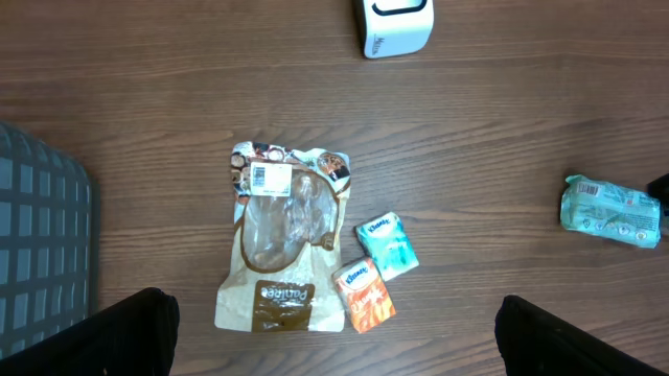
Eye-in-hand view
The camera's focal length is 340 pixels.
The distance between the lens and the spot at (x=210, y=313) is 41.4 cm.
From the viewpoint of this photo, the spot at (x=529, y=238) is 45.8 cm away.
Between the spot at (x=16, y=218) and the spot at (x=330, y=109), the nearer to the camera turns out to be the spot at (x=16, y=218).
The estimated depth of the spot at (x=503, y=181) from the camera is 46.7 cm.
